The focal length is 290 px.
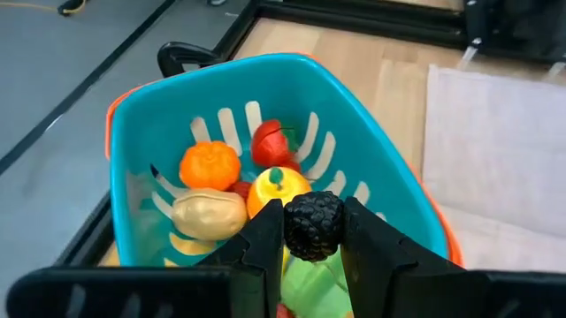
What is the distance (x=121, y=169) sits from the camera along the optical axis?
0.17 meters

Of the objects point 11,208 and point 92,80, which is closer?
point 11,208

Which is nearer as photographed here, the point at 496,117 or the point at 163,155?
the point at 163,155

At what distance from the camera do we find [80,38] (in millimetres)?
1814

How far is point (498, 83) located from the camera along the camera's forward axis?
0.36 m

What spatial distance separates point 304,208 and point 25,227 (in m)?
1.49

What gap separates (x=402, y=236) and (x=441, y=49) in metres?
0.41

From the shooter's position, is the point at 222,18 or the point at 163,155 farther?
the point at 222,18

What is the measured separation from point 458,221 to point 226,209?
202mm

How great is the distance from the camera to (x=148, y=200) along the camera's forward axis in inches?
7.64

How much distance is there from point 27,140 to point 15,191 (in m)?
0.28

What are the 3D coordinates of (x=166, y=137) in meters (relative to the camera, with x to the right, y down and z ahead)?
(-0.100, -0.021, 0.240)

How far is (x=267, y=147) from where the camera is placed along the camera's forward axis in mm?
255

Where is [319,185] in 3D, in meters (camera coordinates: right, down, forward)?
(0.031, 0.022, 0.262)

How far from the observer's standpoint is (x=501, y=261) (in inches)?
9.17

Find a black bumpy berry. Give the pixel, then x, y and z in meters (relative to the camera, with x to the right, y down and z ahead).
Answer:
[311,226], at (0.009, 0.021, 0.095)

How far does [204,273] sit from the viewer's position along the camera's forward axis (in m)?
0.04

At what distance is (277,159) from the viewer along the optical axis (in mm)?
255
